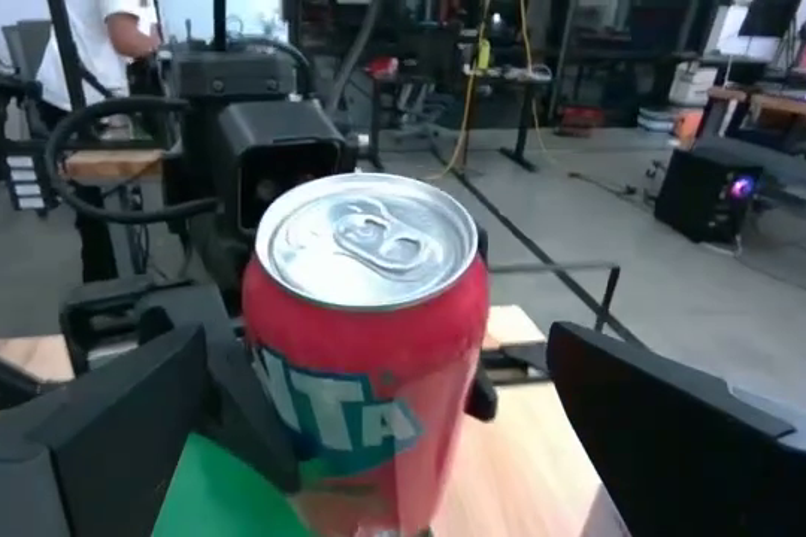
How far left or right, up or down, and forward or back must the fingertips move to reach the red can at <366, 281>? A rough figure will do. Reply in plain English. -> To bring the fingertips to the red can at <366, 281>, the gripper must move 5 mm to the left, 15 mm up and 3 mm forward.
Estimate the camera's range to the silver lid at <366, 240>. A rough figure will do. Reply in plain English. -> The depth of the silver lid at <366, 240> is 117 mm.
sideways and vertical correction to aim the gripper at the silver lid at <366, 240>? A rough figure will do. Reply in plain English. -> The in-plane displacement between the gripper axis and the silver lid at <366, 240> amounts to 5 mm to the left and 20 mm up.
